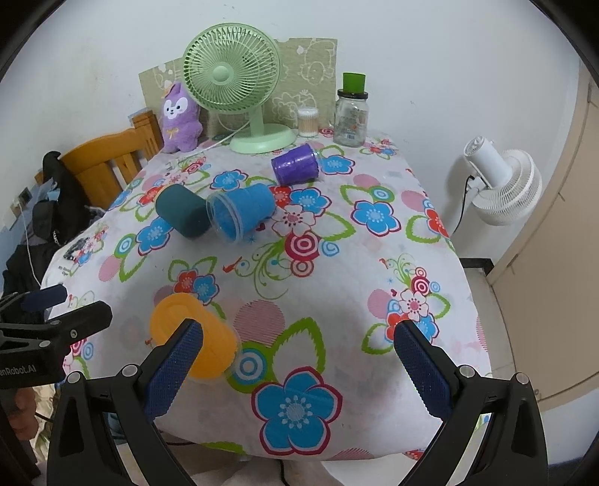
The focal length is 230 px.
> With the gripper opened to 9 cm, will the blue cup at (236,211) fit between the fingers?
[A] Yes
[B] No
A
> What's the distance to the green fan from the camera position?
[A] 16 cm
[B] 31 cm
B
